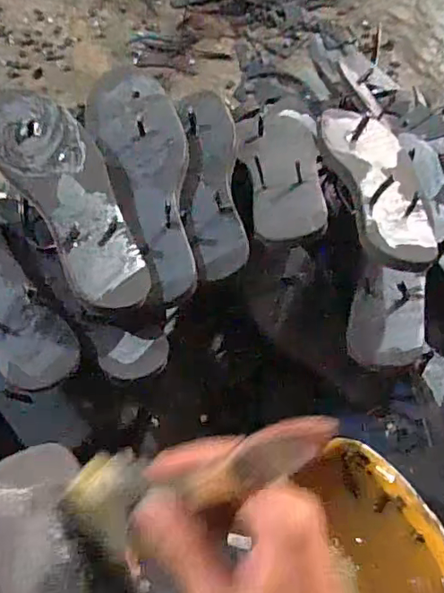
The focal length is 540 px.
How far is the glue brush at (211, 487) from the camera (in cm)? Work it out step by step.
Edge pixels: (86, 537), (328, 417)
Real size across the view: about 13.5 cm
Apparent size = sqrt((328 - 86)^2 + (537 - 417)^2) = 270 px
Distance = focal length * real size / apparent size = 540 * 13.5 / 270 = 27.0 cm
